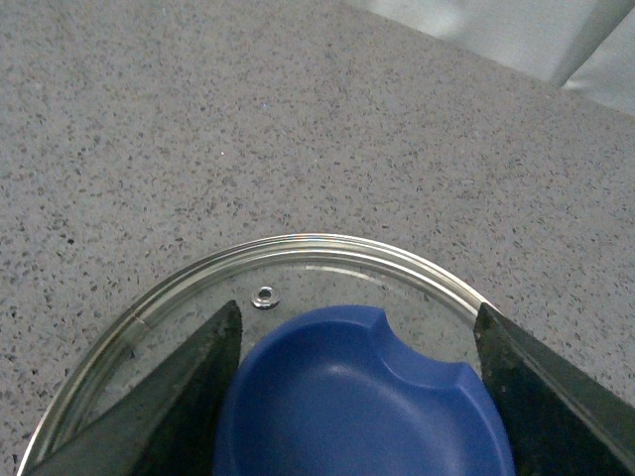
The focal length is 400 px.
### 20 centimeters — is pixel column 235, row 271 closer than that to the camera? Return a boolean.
true

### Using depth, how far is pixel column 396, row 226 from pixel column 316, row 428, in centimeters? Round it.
12 centimeters

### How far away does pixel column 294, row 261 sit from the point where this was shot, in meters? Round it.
0.16 meters

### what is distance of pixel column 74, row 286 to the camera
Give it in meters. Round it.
0.14 meters

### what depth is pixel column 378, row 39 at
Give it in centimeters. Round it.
30 centimeters

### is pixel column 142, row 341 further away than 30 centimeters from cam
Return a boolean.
false

